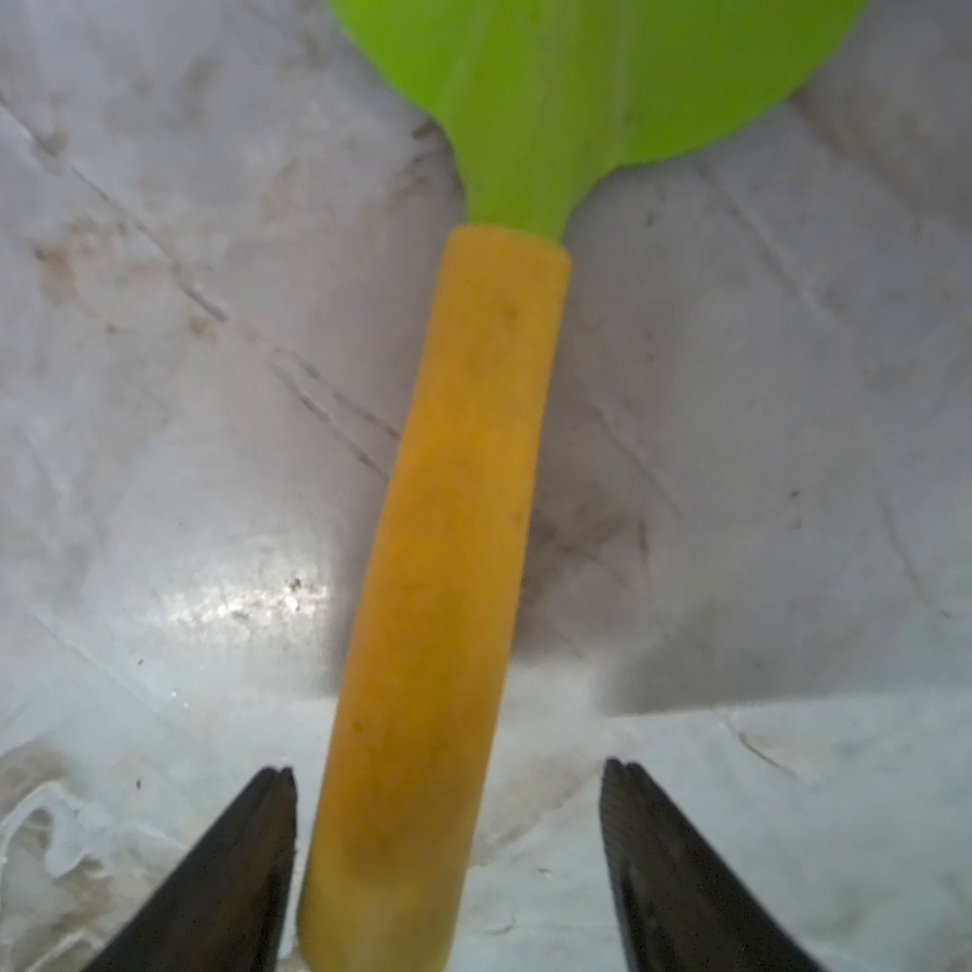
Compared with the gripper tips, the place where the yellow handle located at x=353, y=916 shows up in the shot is lower.
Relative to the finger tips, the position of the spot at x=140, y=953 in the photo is lower.
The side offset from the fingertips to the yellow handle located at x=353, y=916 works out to 0.6in left.
